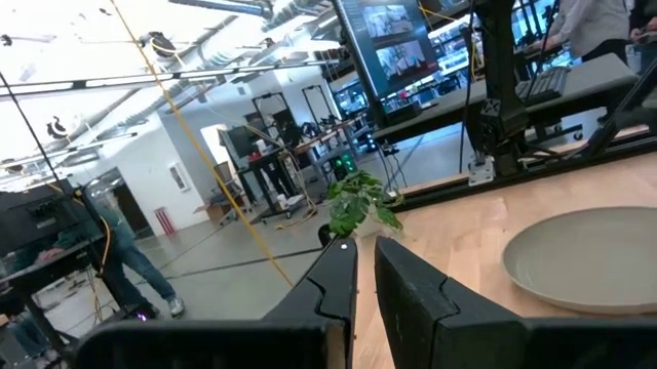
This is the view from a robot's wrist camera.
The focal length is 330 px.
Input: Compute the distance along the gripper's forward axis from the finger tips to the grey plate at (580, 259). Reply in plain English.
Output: 23.8 centimeters more.
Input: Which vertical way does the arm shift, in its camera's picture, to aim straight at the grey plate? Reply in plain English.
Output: Shift down.
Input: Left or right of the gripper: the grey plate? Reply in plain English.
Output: Right, judging by the image.
